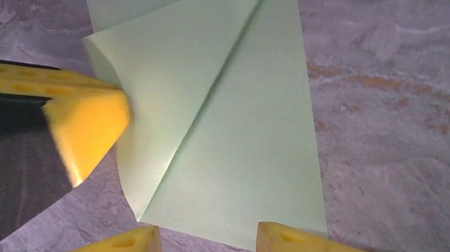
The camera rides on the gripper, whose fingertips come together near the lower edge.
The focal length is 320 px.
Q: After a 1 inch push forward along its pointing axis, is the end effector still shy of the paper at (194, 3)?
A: Yep.
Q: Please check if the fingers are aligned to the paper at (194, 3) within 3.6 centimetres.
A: Nope.
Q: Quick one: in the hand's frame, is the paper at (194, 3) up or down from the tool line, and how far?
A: Up by 6.0 centimetres.
